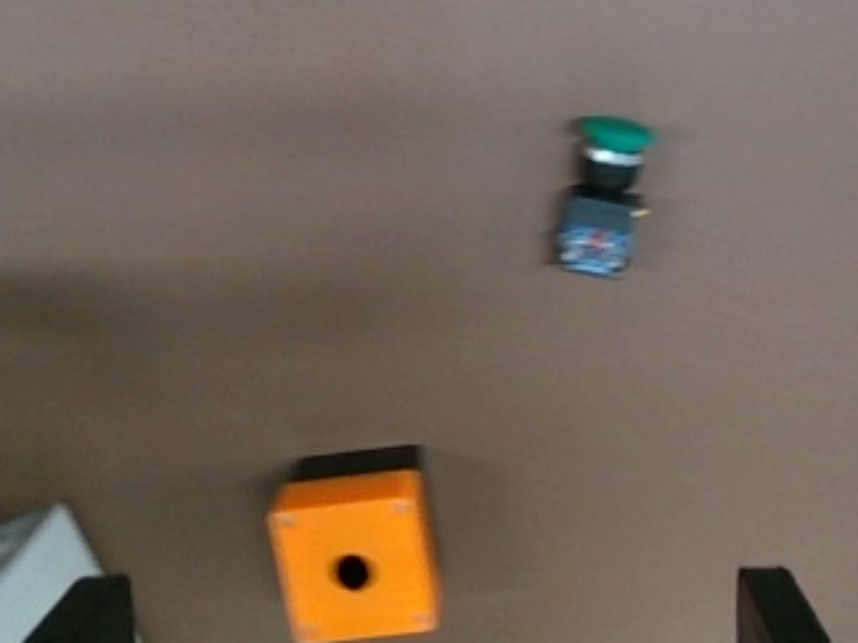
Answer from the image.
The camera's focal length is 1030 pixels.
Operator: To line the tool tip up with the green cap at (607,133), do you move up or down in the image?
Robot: Up.
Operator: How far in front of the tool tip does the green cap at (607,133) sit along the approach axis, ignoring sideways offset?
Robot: 354 mm.
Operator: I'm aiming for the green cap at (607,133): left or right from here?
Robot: Right.
